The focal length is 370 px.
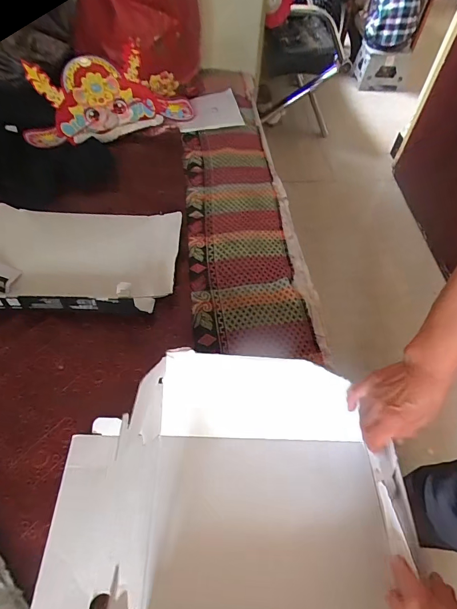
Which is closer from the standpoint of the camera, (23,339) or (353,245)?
(23,339)

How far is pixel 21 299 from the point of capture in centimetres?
60.2

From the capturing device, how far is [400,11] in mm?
2058

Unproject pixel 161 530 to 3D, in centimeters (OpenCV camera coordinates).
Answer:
(-8.2, 27.7, 44.9)

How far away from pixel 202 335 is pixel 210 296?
0.280ft

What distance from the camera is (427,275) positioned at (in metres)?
1.46

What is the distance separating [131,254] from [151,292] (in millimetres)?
92

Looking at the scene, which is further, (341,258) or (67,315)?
(341,258)

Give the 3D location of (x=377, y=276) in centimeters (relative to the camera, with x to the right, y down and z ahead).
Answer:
(60.1, -11.4, 147.3)

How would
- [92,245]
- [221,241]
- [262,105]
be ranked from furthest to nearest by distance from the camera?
[262,105] → [221,241] → [92,245]

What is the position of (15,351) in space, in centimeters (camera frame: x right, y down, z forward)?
(-34.8, 7.7, 59.7)

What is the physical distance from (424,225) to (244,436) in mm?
1417

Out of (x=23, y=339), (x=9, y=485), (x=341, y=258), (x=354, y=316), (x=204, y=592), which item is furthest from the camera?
(x=341, y=258)

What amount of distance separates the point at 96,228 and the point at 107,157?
0.24m

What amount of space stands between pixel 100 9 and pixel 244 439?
1015 millimetres

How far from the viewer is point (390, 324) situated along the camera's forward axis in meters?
1.37

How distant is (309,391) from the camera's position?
0.53m

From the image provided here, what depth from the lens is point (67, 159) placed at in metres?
0.89

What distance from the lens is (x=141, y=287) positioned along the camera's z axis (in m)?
0.66

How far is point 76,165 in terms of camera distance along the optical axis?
35.14 inches

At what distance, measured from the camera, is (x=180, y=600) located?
0.41 m

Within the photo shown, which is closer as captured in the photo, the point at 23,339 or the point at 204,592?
the point at 204,592

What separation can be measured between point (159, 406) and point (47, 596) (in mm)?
228
